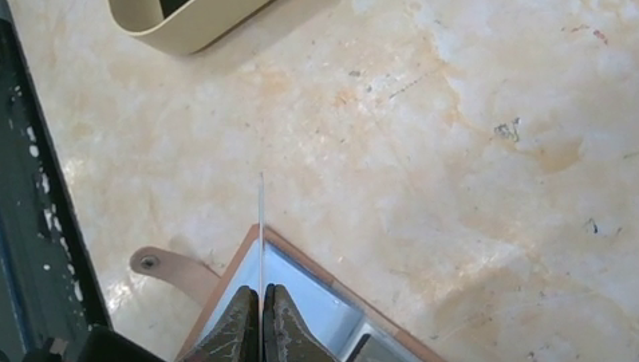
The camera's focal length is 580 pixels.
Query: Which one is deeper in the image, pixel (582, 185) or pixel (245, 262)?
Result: Pixel (245, 262) is deeper.
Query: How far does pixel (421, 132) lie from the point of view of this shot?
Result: About 12 inches.
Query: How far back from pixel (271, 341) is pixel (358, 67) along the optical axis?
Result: 9 inches behind.
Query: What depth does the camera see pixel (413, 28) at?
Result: Depth: 12 inches.
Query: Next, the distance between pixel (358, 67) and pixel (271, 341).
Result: 9 inches or so.
